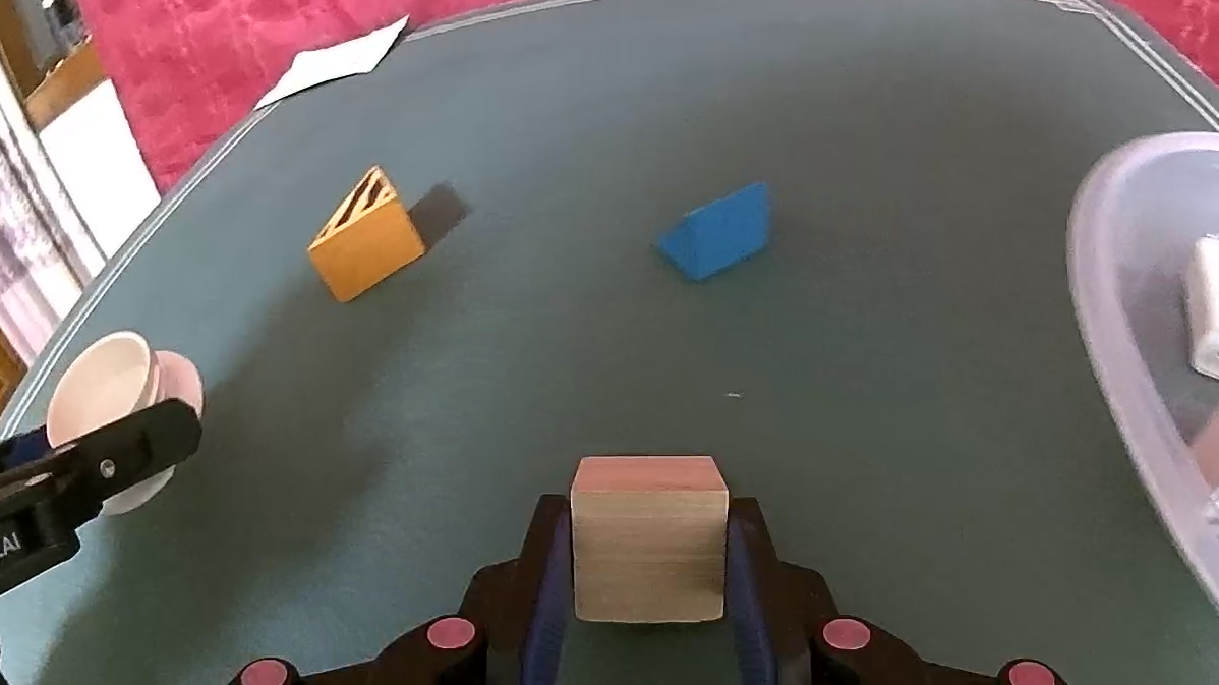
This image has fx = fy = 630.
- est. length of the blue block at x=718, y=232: 3.6 centimetres
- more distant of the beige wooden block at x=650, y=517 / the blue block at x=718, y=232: The blue block
